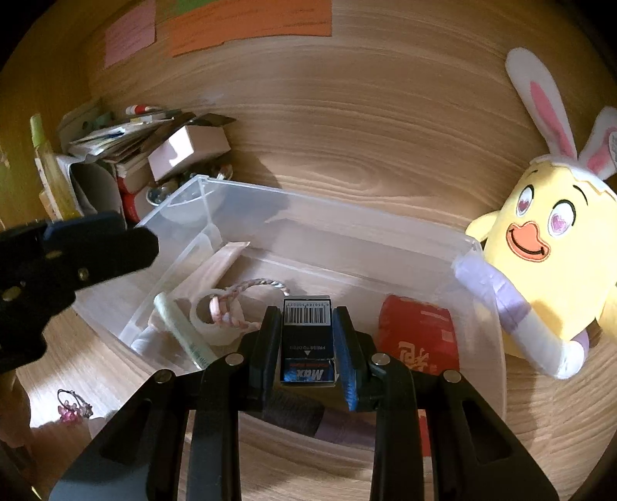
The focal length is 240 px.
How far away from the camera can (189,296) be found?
0.179 m

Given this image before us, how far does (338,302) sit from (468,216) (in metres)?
0.183

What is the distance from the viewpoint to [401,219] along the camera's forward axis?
6.64 inches

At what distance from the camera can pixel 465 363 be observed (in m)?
0.122

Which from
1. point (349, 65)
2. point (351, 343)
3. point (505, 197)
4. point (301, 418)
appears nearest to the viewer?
point (351, 343)

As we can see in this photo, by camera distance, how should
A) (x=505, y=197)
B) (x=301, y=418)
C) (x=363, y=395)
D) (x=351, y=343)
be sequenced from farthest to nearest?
(x=505, y=197) > (x=301, y=418) > (x=351, y=343) > (x=363, y=395)

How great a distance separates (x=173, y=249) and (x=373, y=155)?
0.216 metres

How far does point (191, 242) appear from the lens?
218 millimetres

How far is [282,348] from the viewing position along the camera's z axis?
11.1 cm

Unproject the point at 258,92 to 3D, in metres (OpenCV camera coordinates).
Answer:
(-0.049, -0.177, 0.211)

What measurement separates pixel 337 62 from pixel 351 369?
0.241 meters

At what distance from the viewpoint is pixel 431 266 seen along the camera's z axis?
0.192 metres

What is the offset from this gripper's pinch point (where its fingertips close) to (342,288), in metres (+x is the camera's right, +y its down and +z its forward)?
(0.033, -0.007, 0.084)

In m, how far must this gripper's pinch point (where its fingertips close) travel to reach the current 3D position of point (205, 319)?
0.076

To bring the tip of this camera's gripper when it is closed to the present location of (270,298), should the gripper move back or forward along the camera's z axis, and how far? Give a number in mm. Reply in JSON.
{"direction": "forward", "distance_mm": 72}

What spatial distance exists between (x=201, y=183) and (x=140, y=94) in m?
0.236

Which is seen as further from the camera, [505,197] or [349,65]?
[505,197]

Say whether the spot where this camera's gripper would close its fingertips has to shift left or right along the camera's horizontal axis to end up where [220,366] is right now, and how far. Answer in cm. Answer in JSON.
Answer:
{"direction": "left", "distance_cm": 3.0}

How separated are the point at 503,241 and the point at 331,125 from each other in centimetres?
19.5

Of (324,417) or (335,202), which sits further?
(335,202)

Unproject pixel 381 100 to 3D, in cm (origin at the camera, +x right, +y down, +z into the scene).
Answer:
(7.3, -14.8, 18.2)

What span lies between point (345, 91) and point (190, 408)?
0.257 metres

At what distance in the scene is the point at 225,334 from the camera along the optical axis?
15.3cm

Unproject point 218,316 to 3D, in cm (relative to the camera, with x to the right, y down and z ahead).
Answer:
(-5.6, 4.0, 14.7)

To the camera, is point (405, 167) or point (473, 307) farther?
point (405, 167)

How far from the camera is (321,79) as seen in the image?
0.607 ft

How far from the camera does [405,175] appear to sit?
0.226 meters
